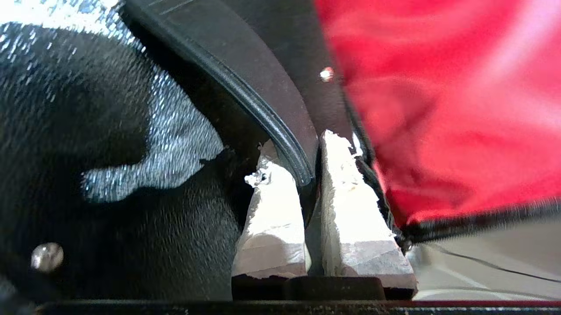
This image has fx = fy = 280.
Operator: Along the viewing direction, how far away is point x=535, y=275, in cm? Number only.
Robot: 38.0
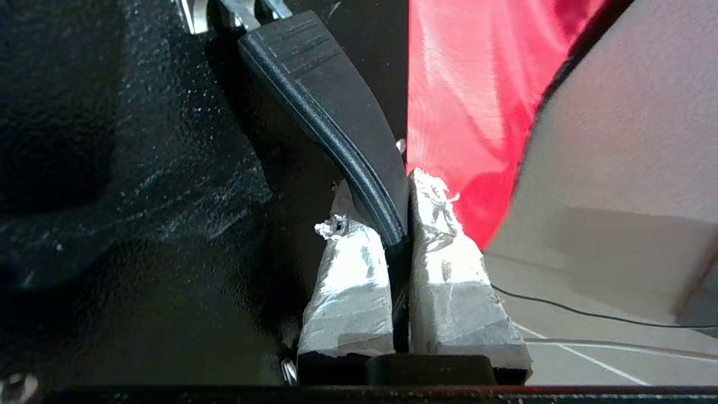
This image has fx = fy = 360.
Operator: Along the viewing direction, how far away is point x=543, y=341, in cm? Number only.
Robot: 52.4
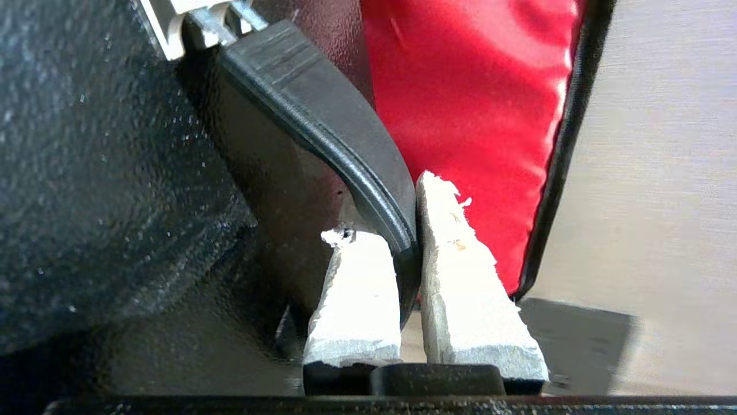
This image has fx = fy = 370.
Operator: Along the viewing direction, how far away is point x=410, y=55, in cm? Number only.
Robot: 19.1
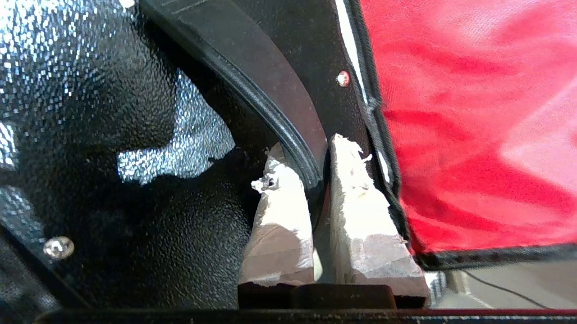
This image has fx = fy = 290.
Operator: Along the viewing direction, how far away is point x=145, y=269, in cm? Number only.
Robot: 11.1
